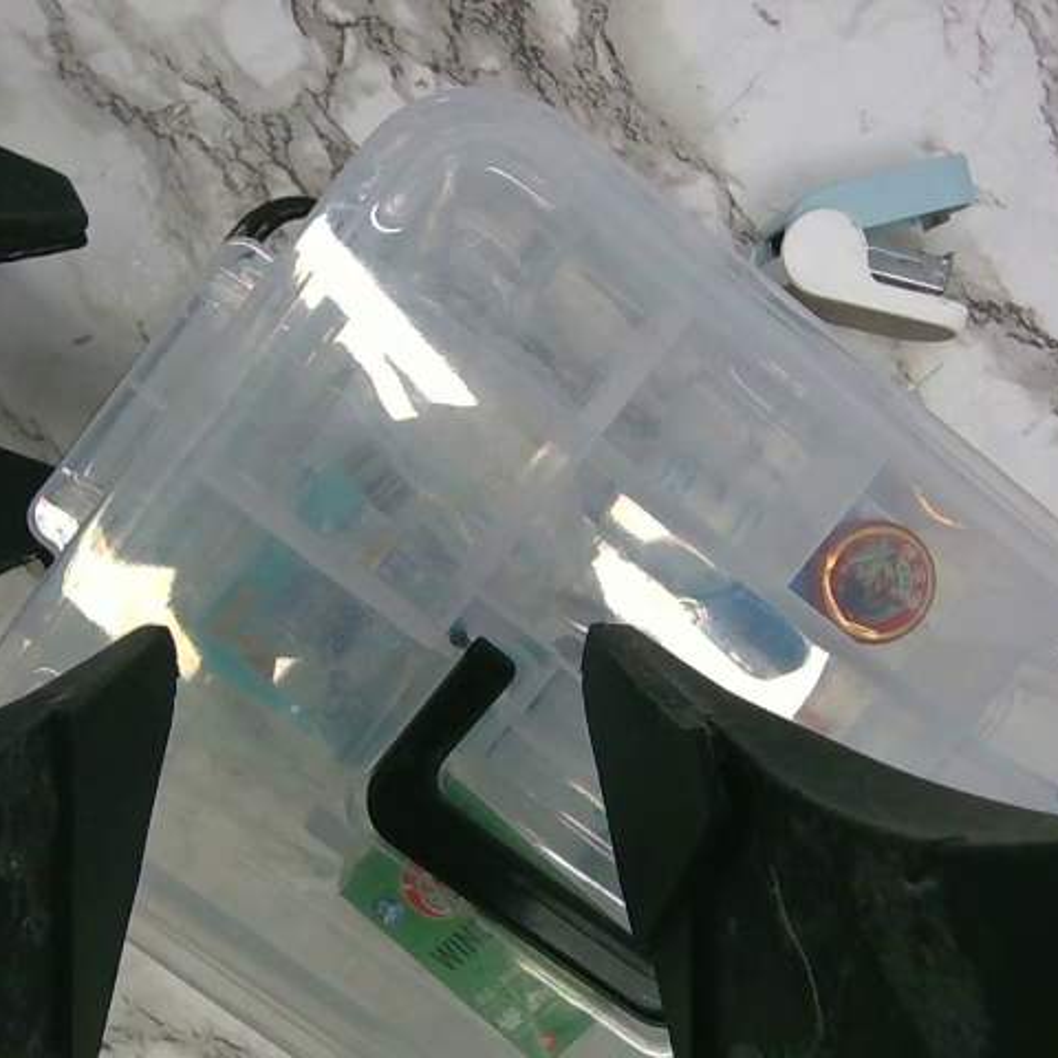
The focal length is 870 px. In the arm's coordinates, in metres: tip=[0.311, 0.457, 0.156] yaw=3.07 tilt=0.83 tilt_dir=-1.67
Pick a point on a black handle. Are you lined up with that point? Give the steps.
Black handle: at (455, 840)
Going straight down, the gripper lands at: (378, 633)
Gap right in the image ≈ 0.013 m
Gap up in the image ≈ -0.039 m
Image right, in the arm's axes = (cos(yaw), sin(yaw)) = (cos(3.07), sin(3.07)) = (-0.997, 0.072)
Image up, in the arm's axes = (-sin(yaw), cos(yaw)) = (-0.072, -0.997)
Move = gap right × image right + gap up × image up = 0.013 × (-0.997, 0.072) + (-0.039) × (-0.072, -0.997) = (-0.010, 0.040) m
Goal = tip + move = (0.311, 0.457) + (-0.010, 0.040) = (0.301, 0.497) m
Length of the move = √((-0.010)² + 0.040²) = 0.041 m
Lined up (within 0.02 m)? 0.041 ≥ 0.02, so no
